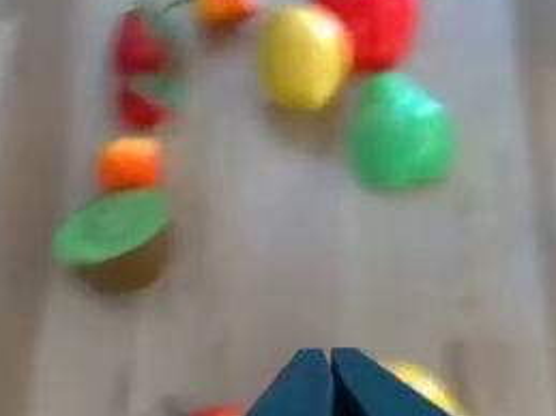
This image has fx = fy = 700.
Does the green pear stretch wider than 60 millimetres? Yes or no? No
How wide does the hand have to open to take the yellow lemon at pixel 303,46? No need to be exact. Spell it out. Forty-three millimetres
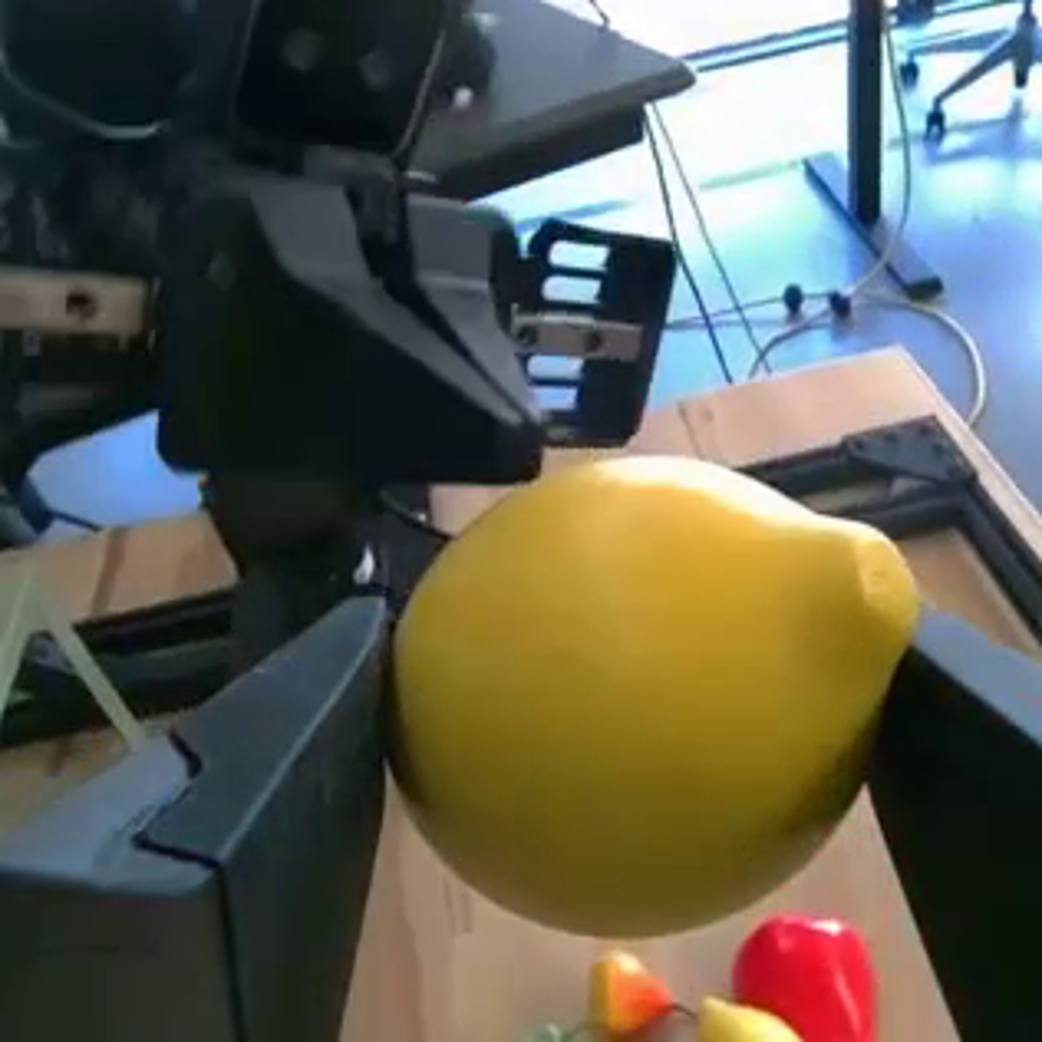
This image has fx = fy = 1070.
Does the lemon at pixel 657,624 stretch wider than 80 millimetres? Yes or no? No
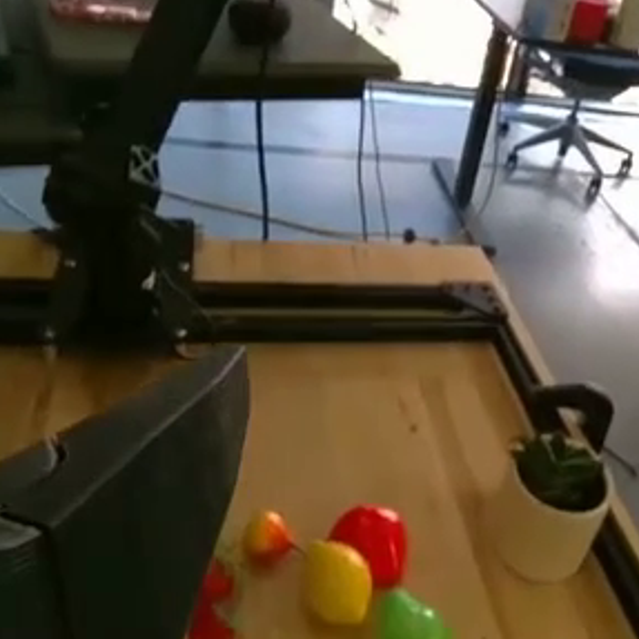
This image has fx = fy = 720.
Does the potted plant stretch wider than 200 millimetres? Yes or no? No
